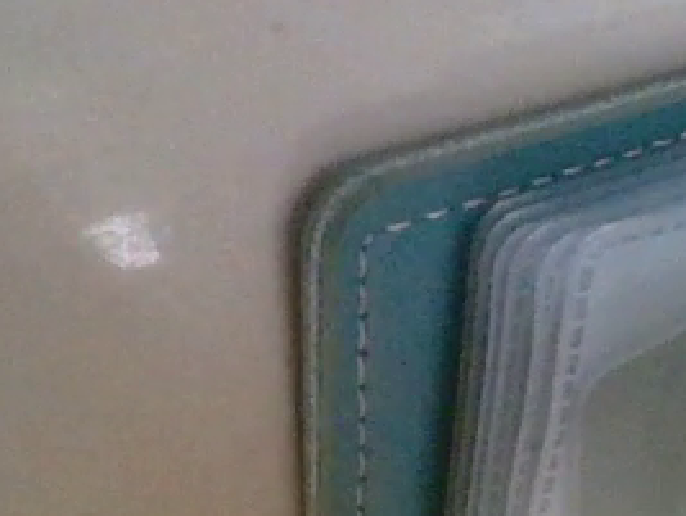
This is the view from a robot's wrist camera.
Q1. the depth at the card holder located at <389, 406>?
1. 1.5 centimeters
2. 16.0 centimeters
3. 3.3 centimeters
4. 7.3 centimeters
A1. 4

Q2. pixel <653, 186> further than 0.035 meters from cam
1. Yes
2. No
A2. 1

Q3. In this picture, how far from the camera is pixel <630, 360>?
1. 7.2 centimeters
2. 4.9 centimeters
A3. 1

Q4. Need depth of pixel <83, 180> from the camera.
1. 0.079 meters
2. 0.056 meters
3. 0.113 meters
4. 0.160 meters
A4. 2

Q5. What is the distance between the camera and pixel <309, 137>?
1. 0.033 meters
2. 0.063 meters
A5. 2

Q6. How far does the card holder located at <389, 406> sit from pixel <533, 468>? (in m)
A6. 0.011 meters.

